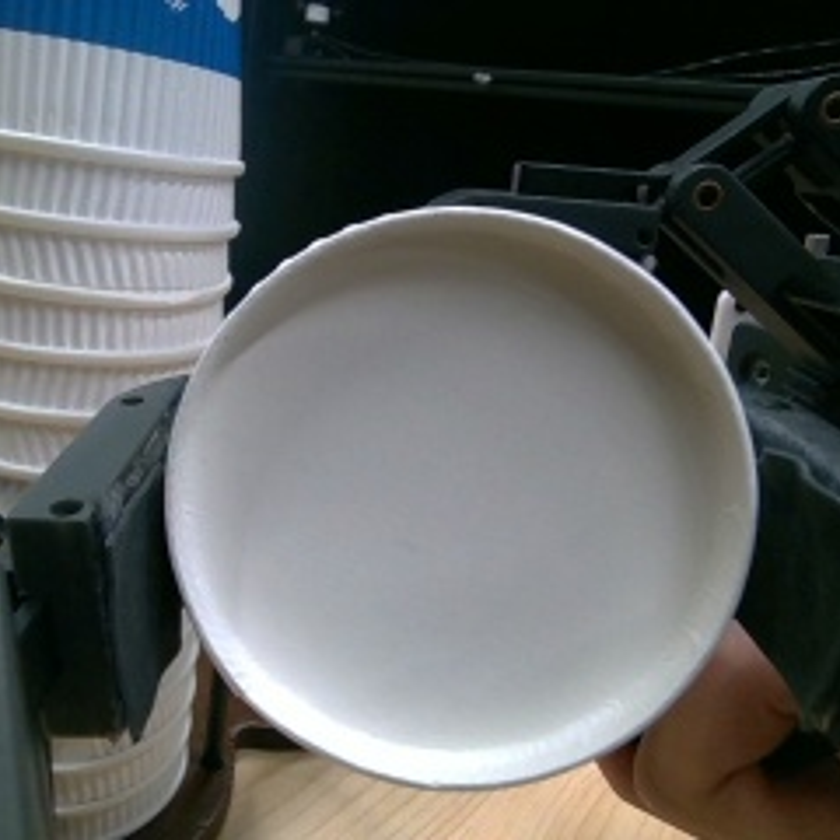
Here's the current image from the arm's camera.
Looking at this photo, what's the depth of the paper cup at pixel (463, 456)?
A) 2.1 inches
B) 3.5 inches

B

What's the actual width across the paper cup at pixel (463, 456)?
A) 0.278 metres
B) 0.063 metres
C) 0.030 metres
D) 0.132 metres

B

